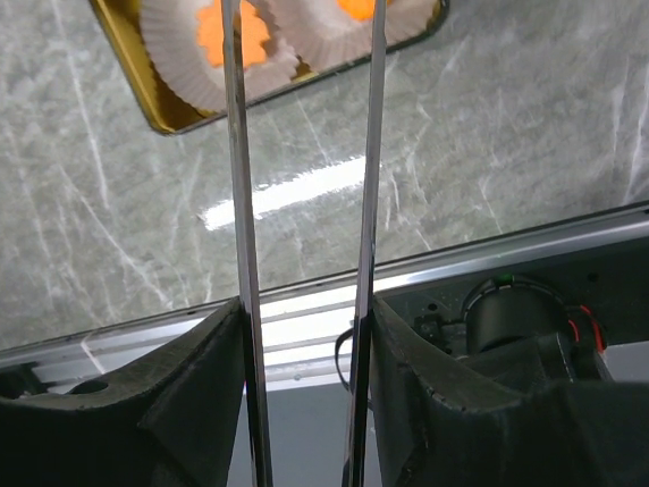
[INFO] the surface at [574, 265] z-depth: 10.8 inches
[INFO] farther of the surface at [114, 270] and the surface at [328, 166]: the surface at [114, 270]
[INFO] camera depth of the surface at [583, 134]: 9.8 inches
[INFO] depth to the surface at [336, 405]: 15.6 inches
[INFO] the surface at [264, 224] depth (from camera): 13.0 inches
